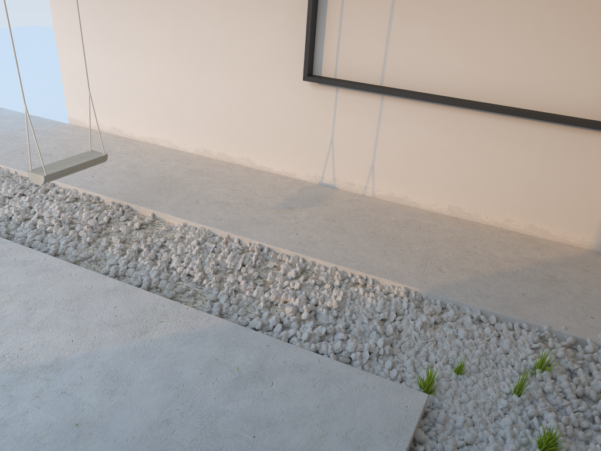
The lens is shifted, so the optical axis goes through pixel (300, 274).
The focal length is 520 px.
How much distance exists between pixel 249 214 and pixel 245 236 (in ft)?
1.08

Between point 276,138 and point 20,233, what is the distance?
191cm

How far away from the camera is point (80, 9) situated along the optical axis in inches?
168

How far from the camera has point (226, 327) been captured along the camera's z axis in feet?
7.44

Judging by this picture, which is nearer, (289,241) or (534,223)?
(289,241)

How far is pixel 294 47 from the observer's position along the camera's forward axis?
360 centimetres

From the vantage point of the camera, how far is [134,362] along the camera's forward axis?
2.04 metres

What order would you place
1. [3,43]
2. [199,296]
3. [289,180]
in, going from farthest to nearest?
[3,43] → [289,180] → [199,296]

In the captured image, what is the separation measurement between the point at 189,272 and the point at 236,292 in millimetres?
308

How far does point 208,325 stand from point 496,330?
142 centimetres

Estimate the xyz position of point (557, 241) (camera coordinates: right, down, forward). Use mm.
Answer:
(1681, -215, 3384)

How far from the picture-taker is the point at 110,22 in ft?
13.7

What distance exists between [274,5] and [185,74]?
95 centimetres

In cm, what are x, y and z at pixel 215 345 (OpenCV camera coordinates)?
(-35, 30, 216)

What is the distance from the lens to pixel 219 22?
3767 mm

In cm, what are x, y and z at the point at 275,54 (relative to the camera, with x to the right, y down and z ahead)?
(-18, -156, 368)

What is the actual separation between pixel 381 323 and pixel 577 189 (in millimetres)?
1648

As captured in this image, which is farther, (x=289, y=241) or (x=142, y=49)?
(x=142, y=49)

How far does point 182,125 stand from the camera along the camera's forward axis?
4.31m

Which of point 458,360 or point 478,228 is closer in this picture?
point 458,360

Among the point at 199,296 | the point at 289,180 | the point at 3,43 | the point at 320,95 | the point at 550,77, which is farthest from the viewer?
the point at 3,43

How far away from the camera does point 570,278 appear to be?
117 inches

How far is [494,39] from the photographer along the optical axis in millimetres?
3025
